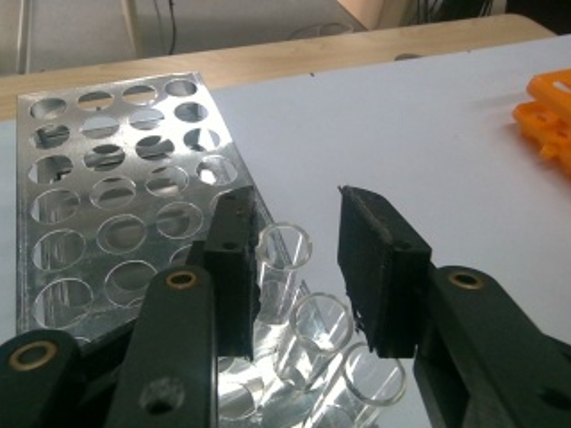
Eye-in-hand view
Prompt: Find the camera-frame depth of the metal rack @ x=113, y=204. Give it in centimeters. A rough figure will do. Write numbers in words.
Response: Sixteen centimetres

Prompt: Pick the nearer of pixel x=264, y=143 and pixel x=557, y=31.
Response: Pixel x=264, y=143

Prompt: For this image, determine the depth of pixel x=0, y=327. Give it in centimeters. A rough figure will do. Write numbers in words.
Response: Nineteen centimetres

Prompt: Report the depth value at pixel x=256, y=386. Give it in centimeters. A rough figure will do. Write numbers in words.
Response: Ten centimetres

